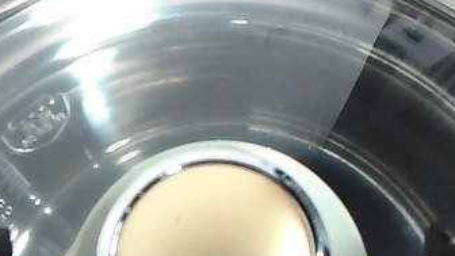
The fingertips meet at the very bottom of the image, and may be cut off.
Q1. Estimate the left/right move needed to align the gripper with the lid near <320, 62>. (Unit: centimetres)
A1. 3.8 cm right

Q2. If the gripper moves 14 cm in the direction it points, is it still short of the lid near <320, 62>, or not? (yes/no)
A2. no

